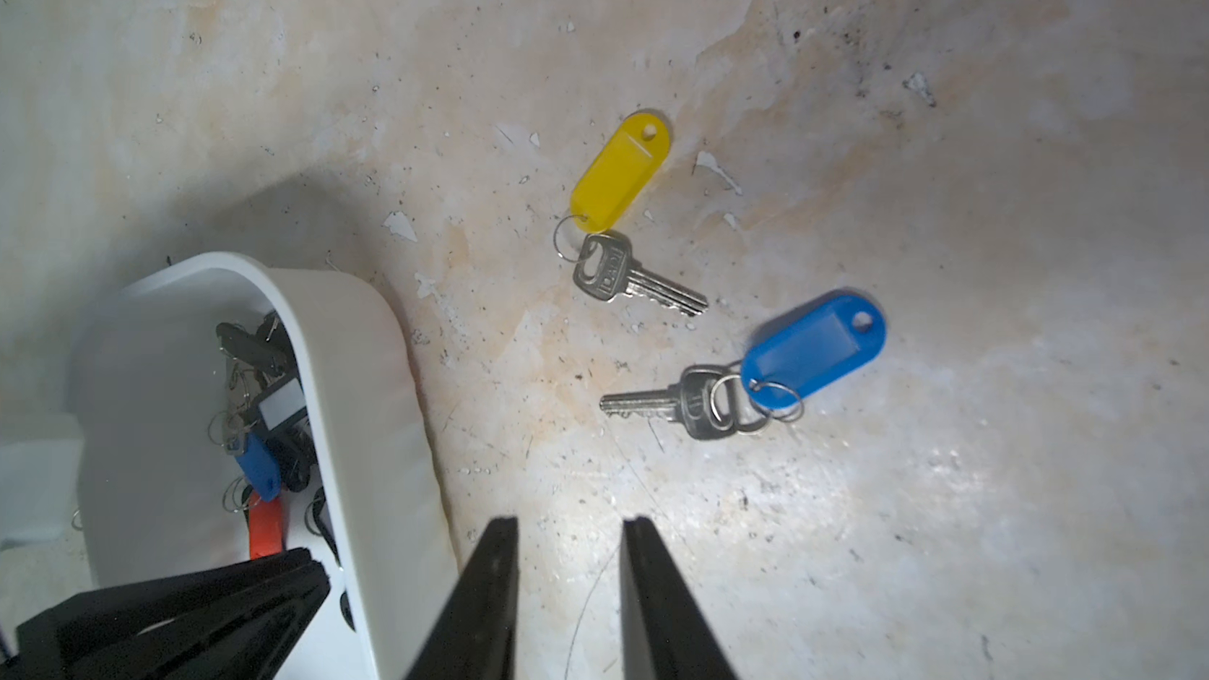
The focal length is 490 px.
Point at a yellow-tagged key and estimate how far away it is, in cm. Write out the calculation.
Location: (632, 157)
Endpoints: (598, 155), (641, 189)
Size in the image = √((641 − 598)² + (189 − 155)²) = 55 px
True size ≈ 2.1 cm
Distance from the camera = focal length × true size ÷ size in the image = 490 × 2.1 ÷ 55 = 18.7 cm
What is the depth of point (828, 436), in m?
0.17
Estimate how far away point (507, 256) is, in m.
0.21
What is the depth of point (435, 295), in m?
0.22
